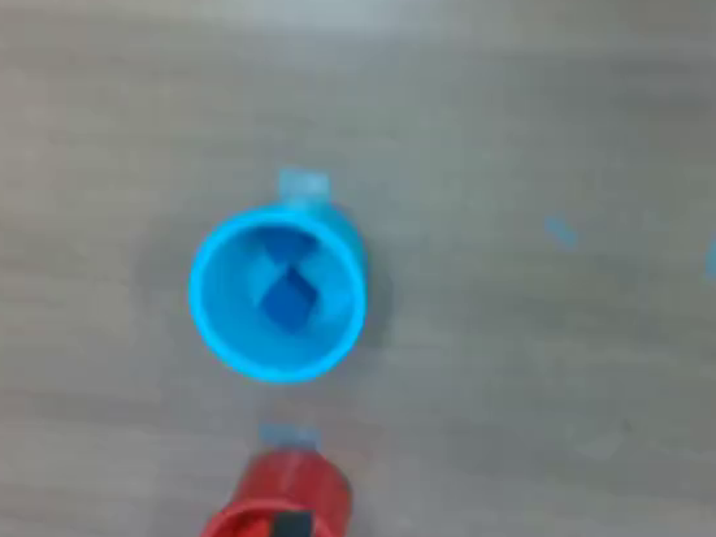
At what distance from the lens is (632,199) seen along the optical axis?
0.472m

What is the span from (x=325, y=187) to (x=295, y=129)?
40 mm

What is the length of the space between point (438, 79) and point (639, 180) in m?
0.133

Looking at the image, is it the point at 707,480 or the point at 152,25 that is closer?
the point at 152,25

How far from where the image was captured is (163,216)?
20.09 inches

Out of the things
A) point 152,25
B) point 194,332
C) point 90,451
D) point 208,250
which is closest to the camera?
point 208,250

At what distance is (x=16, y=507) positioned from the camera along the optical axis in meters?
0.602

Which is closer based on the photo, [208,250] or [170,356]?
[208,250]

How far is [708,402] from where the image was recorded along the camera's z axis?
20.06 inches

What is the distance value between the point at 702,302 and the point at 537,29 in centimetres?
19.6

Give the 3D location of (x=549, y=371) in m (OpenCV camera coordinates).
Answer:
(0.124, 0.067, 0.515)

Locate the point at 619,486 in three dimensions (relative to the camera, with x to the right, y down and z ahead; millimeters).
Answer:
(176, 147, 537)

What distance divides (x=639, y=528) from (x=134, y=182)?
407 mm

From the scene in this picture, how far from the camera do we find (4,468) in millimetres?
591

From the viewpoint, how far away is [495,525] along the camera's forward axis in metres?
0.559

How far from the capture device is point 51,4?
0.473 metres

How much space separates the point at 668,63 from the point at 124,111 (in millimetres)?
321

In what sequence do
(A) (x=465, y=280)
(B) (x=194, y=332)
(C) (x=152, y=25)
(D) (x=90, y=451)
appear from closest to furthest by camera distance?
(C) (x=152, y=25)
(A) (x=465, y=280)
(B) (x=194, y=332)
(D) (x=90, y=451)

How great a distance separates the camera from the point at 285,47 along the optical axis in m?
0.466

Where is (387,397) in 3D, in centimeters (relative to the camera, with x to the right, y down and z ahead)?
(2.0, 8.7, 53.5)

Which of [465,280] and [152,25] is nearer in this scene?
[152,25]

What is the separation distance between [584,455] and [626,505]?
0.156 ft

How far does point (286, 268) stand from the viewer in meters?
0.501
